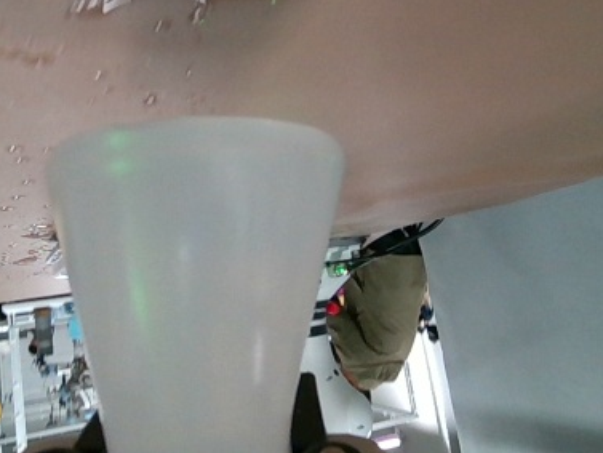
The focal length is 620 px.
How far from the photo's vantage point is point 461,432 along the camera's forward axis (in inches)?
85.91

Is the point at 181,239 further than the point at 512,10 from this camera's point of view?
No

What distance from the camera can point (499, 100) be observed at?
382 mm

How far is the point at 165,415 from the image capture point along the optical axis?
12.9 cm

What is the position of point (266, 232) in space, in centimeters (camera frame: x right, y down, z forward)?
(-0.8, 0.1, 13.0)

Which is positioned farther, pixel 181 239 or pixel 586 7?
pixel 586 7

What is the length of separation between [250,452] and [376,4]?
157 millimetres

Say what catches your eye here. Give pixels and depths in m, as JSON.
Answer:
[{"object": "sauce", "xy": [195, 301], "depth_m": 0.127}]

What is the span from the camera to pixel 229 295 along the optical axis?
0.421 feet

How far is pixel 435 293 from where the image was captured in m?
2.223

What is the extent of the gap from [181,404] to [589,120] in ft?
1.489

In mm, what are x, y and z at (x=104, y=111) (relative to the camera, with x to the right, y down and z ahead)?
(-93, -54, 283)

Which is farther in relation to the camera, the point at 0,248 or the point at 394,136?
the point at 0,248

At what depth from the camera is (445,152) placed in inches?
20.59

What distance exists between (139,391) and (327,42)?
16.4cm

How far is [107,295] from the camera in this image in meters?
0.132

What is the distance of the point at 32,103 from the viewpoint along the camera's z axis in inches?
10.14

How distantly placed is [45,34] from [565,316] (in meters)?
1.713
